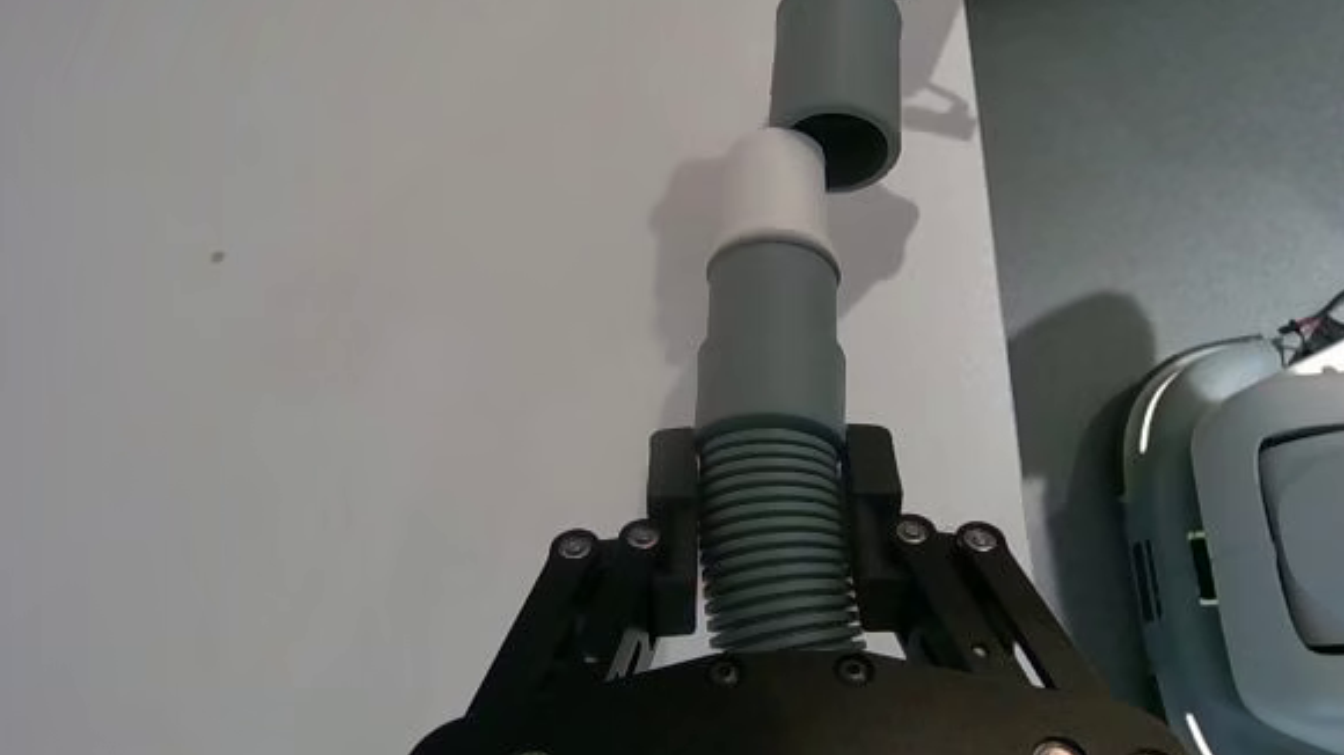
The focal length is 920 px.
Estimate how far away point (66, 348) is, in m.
0.345
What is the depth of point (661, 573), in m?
0.157
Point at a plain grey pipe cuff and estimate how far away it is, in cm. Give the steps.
Pixel: (835, 82)
Opposite edges: (772, 79), (897, 79)
Span in the image = 897 - 772 = 125 px
Actual span ≈ 3.0 cm
Depth = focal length × actual span / span in the image = 920 × 3.0 / 125 = 22.1 cm
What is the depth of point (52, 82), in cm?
38.8
